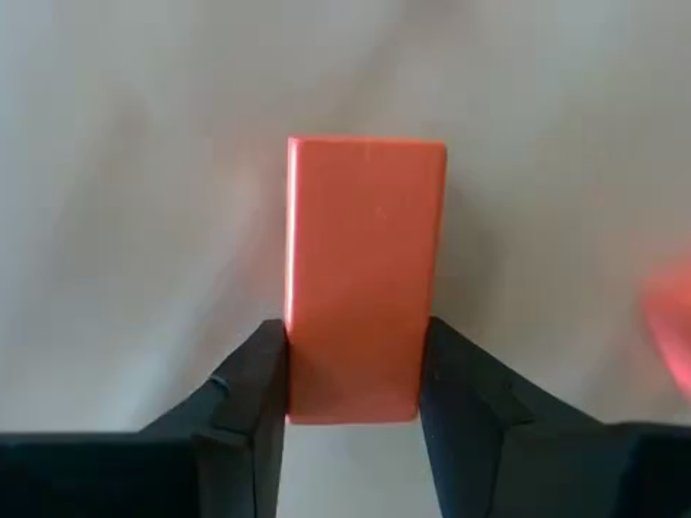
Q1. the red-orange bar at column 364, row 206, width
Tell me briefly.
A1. About 2.8 centimeters across.

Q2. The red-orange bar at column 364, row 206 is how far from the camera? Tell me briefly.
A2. It's about 8.8 centimeters away.

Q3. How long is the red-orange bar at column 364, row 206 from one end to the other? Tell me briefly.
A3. 5.7 centimeters.

